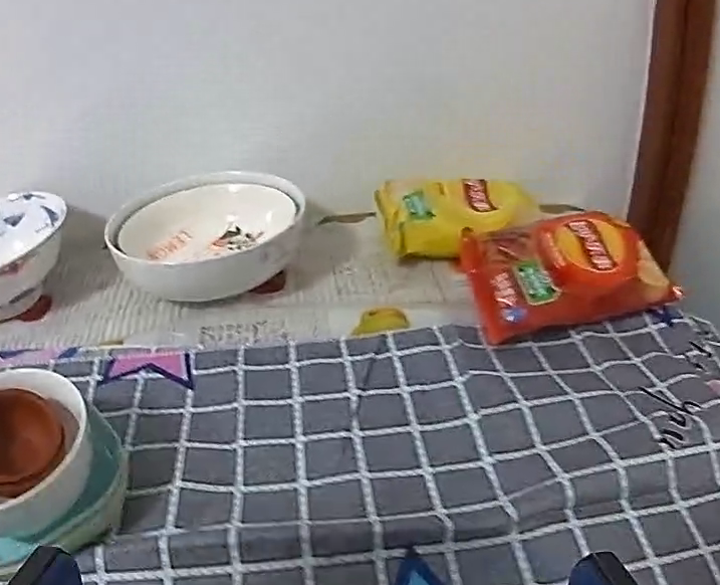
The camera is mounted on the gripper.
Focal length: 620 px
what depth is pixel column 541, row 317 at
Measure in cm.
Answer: 50.0 cm
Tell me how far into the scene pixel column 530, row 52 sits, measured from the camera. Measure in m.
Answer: 0.655 m
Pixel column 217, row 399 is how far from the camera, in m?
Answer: 0.459 m
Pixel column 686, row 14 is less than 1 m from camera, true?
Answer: yes
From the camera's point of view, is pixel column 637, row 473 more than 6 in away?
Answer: yes
